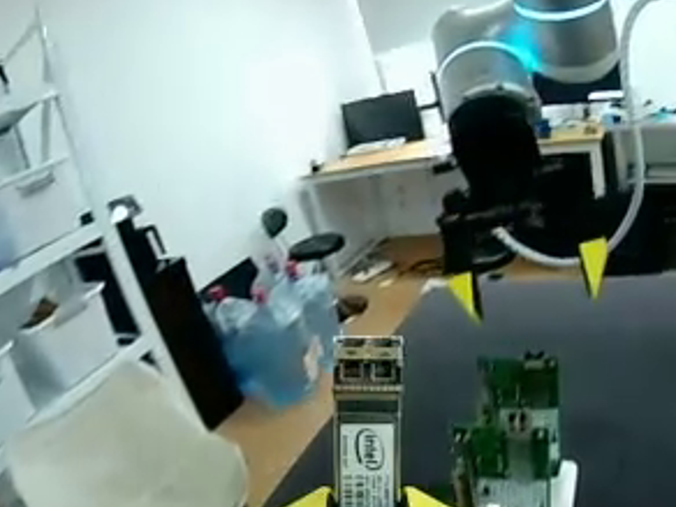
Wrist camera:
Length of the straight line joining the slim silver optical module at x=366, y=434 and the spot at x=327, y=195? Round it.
3.2 meters.
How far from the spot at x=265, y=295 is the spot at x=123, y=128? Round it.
1.0 meters.
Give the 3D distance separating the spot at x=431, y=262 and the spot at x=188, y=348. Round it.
1.7 meters.
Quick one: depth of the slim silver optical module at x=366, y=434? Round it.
0.1 meters.
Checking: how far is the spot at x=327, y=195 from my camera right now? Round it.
3.3 meters.
